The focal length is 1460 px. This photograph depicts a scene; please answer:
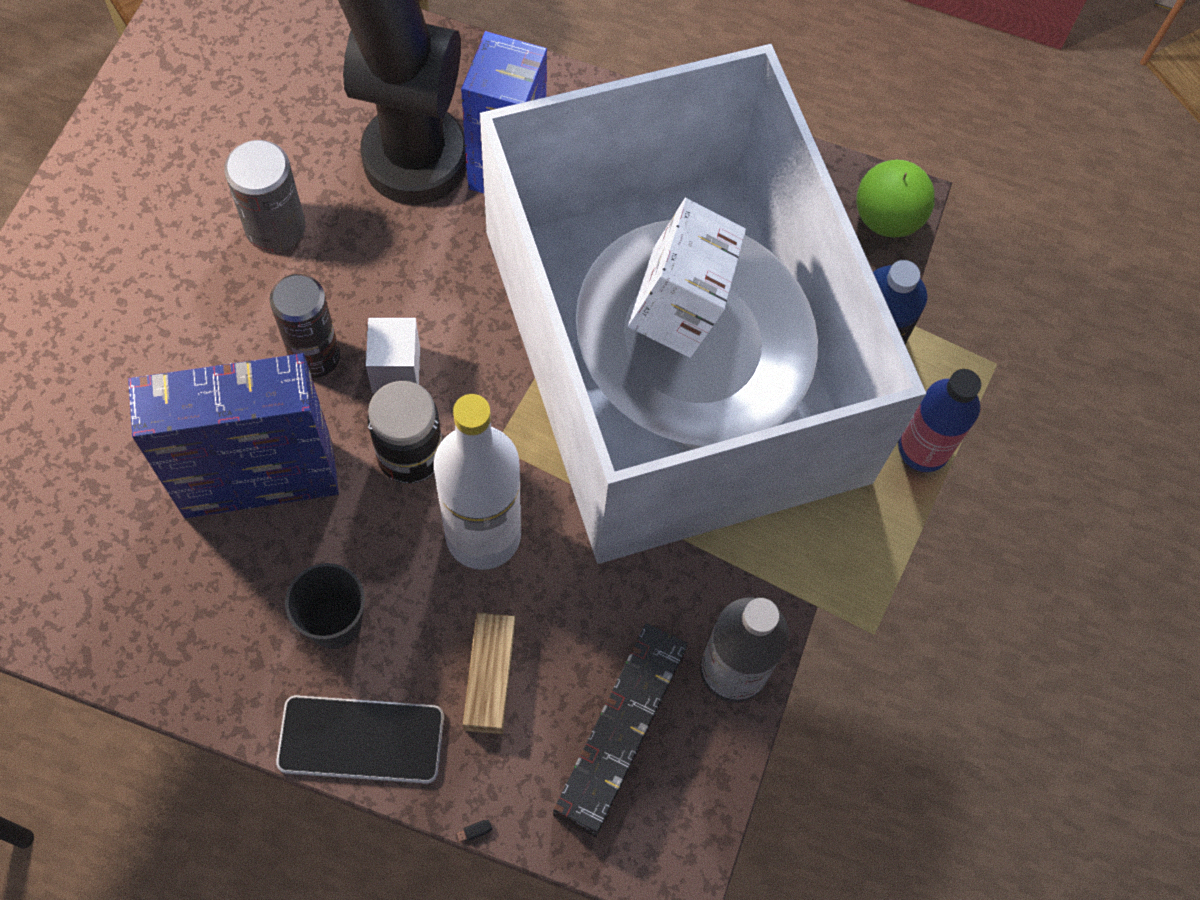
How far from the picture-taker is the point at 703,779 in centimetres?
138.3

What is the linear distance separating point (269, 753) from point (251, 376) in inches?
14.18

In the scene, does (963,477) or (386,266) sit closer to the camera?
(386,266)

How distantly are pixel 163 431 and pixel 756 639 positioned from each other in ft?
1.800

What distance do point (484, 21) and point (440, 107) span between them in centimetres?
137.2

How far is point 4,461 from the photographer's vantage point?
4.846ft

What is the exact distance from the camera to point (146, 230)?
158.8 centimetres

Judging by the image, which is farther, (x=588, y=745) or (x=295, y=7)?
(x=295, y=7)

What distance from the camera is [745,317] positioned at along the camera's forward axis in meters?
1.464

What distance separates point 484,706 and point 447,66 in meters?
0.633

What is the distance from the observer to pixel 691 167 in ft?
5.237

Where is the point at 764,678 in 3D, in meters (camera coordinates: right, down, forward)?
(0.152, 0.211, 1.345)

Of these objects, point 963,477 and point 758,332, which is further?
point 963,477

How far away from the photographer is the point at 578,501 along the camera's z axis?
1472 mm

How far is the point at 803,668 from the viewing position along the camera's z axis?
2.298 metres

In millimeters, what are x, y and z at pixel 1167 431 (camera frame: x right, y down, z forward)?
(968, -32, 2486)

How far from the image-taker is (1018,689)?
230.0cm
